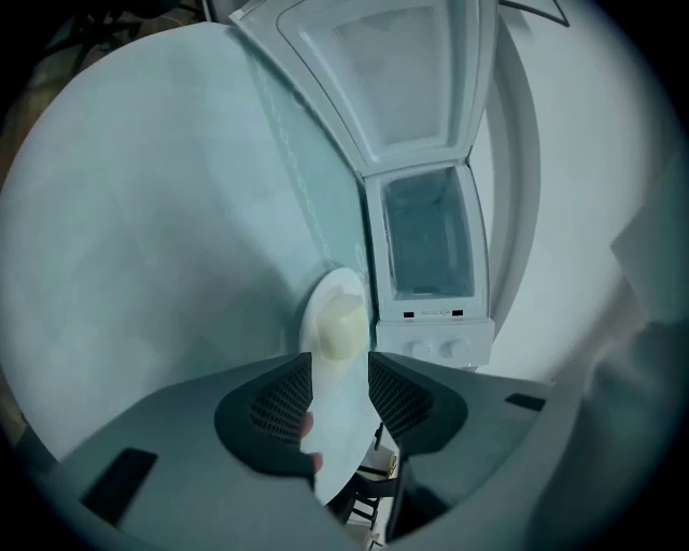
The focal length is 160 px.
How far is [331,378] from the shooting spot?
6.82 inches

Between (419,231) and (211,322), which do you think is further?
(419,231)

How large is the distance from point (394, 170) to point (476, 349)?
41.4 cm

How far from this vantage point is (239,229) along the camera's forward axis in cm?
9.4

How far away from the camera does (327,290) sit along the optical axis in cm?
16.7

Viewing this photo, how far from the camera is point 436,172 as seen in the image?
30.4 cm

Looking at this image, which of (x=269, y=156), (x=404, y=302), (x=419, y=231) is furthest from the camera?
(x=419, y=231)

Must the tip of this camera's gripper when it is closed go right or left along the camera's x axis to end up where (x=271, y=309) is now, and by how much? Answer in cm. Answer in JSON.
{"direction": "left", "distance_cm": 6.2}

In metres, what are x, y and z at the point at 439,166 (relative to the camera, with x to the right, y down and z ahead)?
(0.205, -0.237, 0.281)

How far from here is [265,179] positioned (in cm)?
11.3

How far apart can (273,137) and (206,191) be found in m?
0.096

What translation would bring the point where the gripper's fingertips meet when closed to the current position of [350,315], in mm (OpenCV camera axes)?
(-2, -13, 50)

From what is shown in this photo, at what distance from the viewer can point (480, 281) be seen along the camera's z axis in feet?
0.893

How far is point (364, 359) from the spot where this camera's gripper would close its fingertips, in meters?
0.229

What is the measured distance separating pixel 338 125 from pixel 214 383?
12.47 inches

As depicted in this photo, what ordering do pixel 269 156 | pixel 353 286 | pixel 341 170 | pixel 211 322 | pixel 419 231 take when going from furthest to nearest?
pixel 419 231, pixel 341 170, pixel 353 286, pixel 269 156, pixel 211 322

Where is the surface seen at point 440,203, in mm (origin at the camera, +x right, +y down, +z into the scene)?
(330, -247, 482)

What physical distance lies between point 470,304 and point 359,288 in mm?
243

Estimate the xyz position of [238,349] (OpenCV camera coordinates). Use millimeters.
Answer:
(-66, 46, 85)

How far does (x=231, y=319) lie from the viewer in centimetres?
8.5

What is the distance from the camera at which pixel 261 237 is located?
0.361ft

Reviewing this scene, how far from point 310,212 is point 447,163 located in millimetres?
322

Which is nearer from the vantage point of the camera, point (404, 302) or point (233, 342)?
point (233, 342)

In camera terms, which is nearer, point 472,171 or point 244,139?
point 244,139

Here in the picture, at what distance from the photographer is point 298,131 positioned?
0.153 meters

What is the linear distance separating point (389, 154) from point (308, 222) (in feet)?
0.803

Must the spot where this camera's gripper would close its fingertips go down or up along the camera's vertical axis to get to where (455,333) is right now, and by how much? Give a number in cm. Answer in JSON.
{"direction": "down", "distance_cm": 5.8}
